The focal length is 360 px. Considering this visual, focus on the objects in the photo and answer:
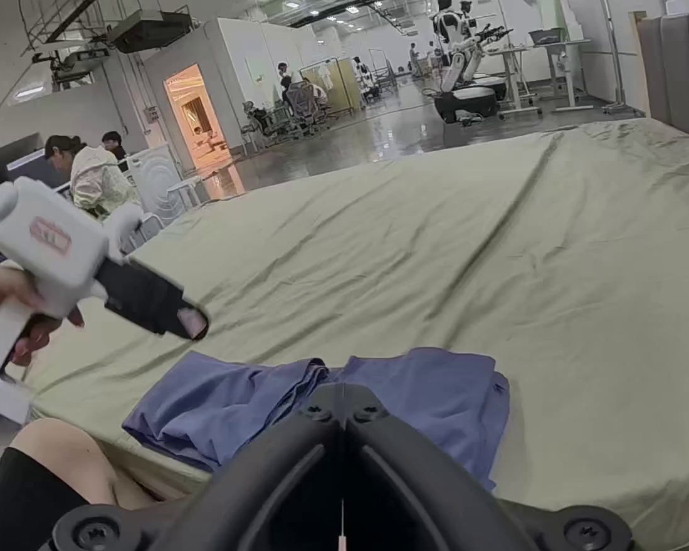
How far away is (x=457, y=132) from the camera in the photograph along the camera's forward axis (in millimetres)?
3492

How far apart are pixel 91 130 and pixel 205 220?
7.529 m

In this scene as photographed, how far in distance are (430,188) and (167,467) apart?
31.49 inches

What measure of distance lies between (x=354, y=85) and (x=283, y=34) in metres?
2.281

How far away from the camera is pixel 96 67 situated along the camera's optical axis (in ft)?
19.207

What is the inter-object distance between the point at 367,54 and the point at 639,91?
20.734ft

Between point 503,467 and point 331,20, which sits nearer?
point 503,467

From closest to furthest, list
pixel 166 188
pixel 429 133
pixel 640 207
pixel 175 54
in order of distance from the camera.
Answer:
1. pixel 640 207
2. pixel 166 188
3. pixel 429 133
4. pixel 175 54

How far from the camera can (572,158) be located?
2.486ft

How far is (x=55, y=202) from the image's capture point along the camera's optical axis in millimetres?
228

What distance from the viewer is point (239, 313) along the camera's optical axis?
0.601 m

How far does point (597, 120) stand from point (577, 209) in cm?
301.0

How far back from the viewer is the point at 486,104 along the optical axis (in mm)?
3504

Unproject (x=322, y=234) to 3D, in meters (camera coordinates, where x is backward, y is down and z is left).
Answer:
(-0.803, -0.093, 0.050)

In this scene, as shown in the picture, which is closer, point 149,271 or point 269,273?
point 149,271

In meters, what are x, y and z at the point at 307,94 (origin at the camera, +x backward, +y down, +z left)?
(-6.151, -3.403, 0.703)

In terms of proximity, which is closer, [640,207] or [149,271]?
[149,271]

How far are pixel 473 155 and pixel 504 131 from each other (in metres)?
2.480

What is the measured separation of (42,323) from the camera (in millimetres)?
255

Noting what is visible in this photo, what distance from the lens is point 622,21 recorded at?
6.111ft

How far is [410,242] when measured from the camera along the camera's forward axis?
2.097 ft

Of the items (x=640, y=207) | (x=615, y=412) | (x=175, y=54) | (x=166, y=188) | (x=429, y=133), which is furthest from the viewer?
(x=175, y=54)

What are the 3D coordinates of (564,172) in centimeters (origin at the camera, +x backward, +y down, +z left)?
(-70.5, -23.0, -51.4)
